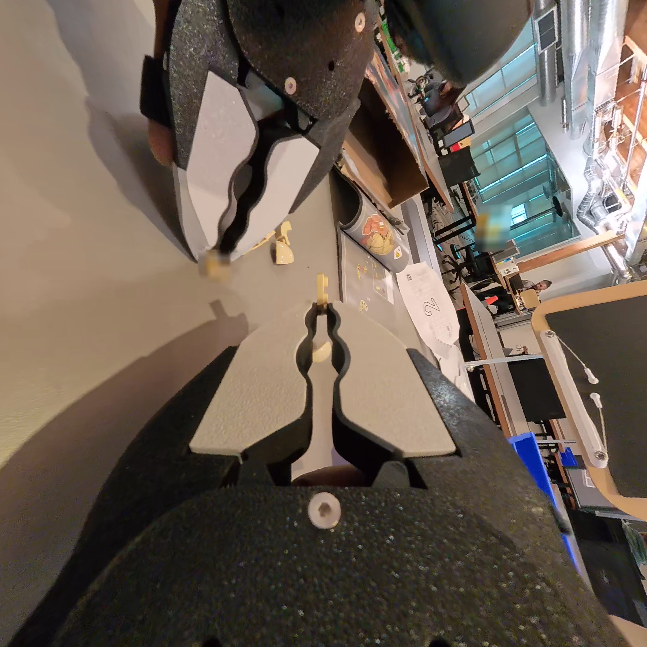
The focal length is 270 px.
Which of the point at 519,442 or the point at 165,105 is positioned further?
the point at 519,442

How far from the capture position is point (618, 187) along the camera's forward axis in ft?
15.663

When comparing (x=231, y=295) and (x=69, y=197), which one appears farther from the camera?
(x=231, y=295)

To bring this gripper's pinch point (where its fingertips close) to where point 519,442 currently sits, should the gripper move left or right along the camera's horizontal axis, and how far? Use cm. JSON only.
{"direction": "right", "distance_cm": 26.0}

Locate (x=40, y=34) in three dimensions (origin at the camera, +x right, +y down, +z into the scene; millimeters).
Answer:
(-148, -152, 142)

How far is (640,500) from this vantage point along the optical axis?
36.2 centimetres

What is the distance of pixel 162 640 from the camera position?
0.119 feet

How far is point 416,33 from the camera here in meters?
0.074

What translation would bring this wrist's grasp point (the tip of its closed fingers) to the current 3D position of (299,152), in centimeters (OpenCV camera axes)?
(-1.3, -8.6, 0.7)

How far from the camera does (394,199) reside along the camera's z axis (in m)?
0.535

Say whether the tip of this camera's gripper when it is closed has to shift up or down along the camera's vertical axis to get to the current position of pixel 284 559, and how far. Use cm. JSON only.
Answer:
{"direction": "down", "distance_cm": 4.8}

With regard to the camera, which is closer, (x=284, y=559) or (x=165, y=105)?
(x=284, y=559)

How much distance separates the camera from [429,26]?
6.7cm

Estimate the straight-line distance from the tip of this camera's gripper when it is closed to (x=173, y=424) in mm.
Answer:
91

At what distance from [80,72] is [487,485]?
0.262 m

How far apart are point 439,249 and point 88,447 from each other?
5.558m

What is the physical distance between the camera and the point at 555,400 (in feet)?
7.237

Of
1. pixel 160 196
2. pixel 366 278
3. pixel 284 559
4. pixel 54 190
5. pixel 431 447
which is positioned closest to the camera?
pixel 284 559

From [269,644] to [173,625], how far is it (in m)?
0.013

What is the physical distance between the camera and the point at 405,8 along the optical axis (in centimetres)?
6.9

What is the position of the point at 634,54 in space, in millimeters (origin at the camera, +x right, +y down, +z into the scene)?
(4174, -3608, 3645)

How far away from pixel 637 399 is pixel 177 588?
609 mm

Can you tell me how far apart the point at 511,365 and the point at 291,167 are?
3.044 meters

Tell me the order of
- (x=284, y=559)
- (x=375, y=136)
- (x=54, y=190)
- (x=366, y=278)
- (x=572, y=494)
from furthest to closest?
(x=572, y=494) > (x=375, y=136) > (x=366, y=278) > (x=54, y=190) > (x=284, y=559)

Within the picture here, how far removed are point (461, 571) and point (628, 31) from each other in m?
6.689

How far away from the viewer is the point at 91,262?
0.424 feet

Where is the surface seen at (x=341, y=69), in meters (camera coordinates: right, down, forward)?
(0.009, -0.124, 0.133)
